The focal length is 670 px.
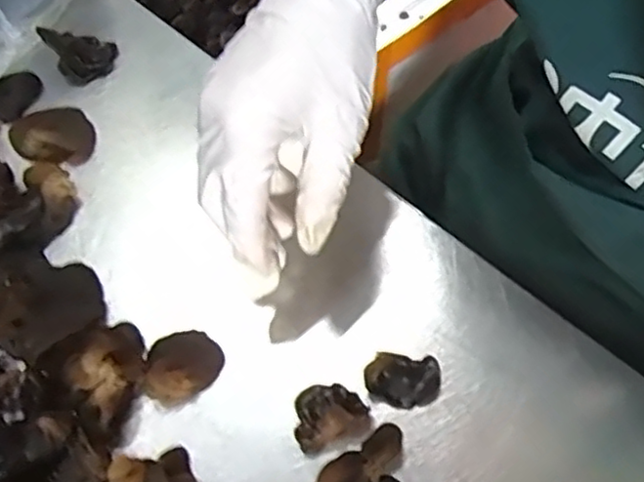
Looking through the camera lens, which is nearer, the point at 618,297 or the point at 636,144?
the point at 636,144

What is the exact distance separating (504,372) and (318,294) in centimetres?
10.0

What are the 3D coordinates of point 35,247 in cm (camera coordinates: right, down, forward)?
(-15.2, 0.3, 35.9)

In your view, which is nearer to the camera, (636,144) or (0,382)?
(636,144)

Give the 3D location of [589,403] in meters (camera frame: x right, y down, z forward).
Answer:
(0.128, 0.077, 0.320)

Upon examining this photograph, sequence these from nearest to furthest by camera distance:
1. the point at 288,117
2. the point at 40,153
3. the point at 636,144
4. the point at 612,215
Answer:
the point at 636,144
the point at 288,117
the point at 612,215
the point at 40,153

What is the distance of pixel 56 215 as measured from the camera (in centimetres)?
36.4

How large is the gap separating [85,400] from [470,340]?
0.189 meters

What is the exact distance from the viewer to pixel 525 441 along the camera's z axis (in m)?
0.316

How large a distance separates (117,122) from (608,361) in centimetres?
30.1

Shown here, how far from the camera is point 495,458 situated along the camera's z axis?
12.37 inches

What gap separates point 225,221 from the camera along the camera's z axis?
0.994ft

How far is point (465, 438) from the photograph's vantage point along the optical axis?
1.047 feet

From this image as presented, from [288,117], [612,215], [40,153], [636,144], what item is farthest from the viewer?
[40,153]

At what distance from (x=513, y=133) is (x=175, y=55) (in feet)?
0.705

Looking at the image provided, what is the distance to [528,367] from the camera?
0.330 meters

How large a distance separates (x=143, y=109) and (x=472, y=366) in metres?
0.241

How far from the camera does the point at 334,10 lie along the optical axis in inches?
10.71

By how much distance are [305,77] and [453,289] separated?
143 millimetres

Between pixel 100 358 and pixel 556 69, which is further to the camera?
pixel 100 358

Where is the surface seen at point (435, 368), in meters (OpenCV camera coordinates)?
(0.056, 0.062, 0.329)

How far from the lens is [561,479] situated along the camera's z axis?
12.10 inches

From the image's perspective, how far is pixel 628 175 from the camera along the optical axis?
261mm
